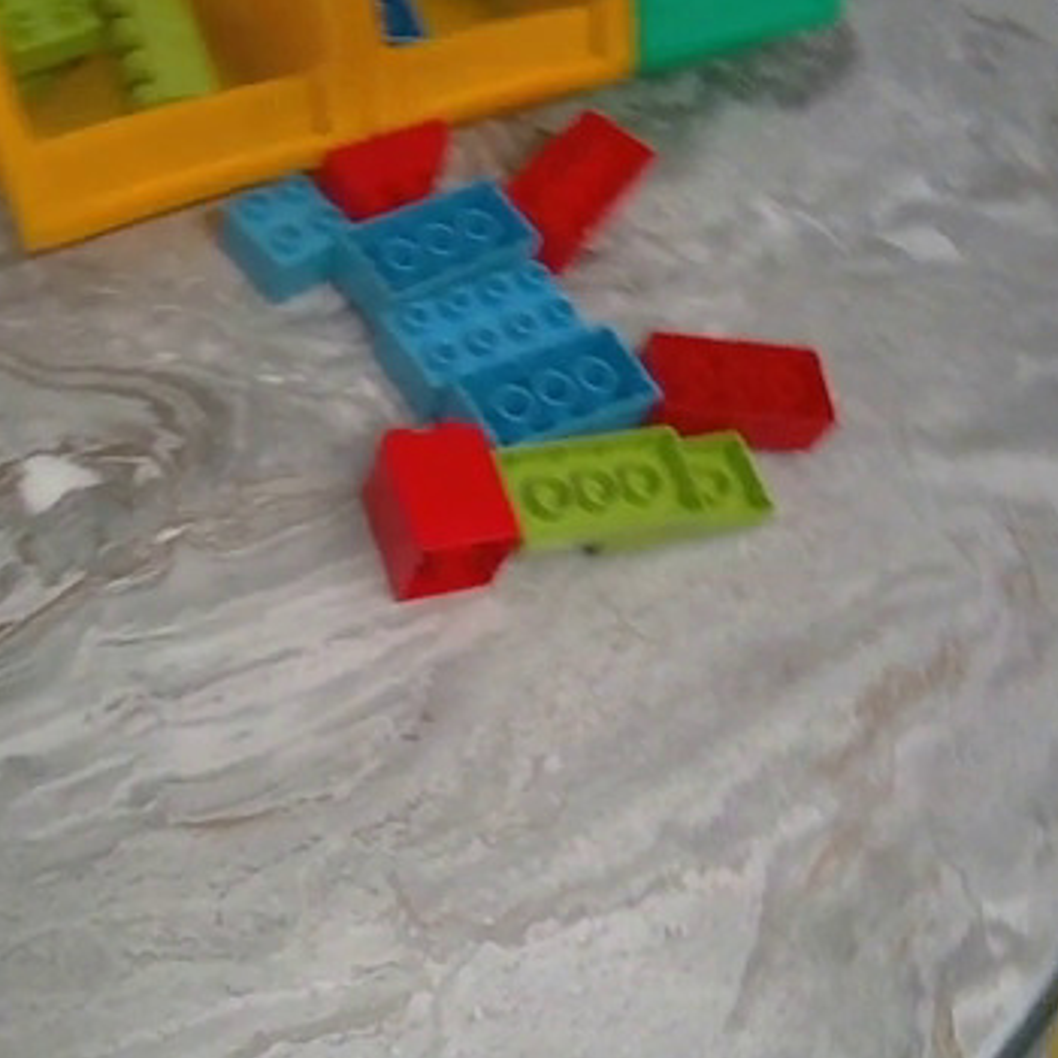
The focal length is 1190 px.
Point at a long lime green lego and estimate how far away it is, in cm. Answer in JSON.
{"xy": [158, 46], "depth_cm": 38.8}
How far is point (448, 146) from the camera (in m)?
0.45
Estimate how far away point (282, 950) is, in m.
0.30
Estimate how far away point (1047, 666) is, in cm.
39.9
